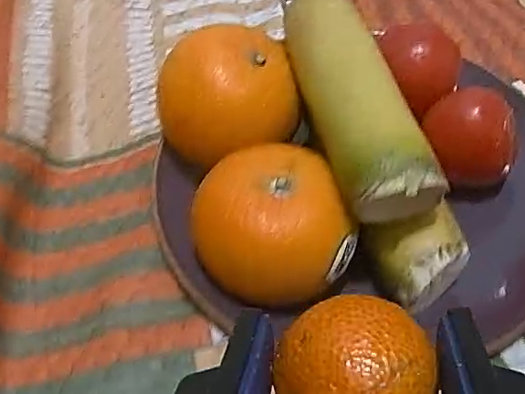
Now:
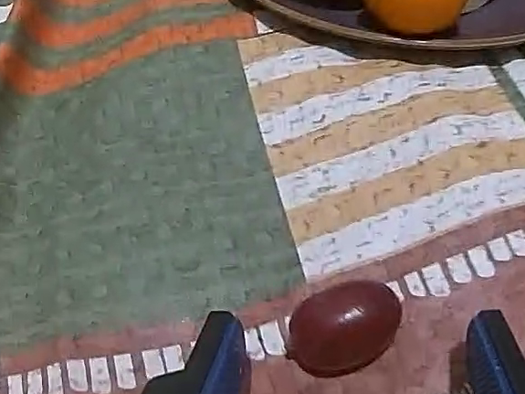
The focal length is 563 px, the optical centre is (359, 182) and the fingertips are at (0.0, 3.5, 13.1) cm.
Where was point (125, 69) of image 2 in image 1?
[89, 380]
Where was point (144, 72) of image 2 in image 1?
[107, 388]
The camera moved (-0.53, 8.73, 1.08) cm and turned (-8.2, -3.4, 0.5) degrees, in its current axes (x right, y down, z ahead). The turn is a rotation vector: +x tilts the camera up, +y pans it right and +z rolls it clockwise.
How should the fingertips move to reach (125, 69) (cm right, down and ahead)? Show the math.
In image 1: (89, 380)
Lens distortion: too large to triangulate
Depth ≈ 18.8 cm
Right of the camera ≈ -8.4 cm
Down from the camera ≈ -4.1 cm
From the fingertips = (right, down, depth) − fingertips = (-8.4, -4.1, 18.8) − (0.0, 3.5, 13.1) = (-8.4, -7.6, 5.7) cm
Between the fingers? no
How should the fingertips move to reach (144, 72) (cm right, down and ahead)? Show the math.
In image 1: (107, 388)
Lens distortion: too large to triangulate
Depth ≈ 18.7 cm
Right of the camera ≈ -7.6 cm
Down from the camera ≈ -3.9 cm
From the fingertips = (right, down, depth) − fingertips = (-7.6, -3.9, 18.7) − (0.0, 3.5, 13.1) = (-7.6, -7.4, 5.6) cm
Between the fingers? no
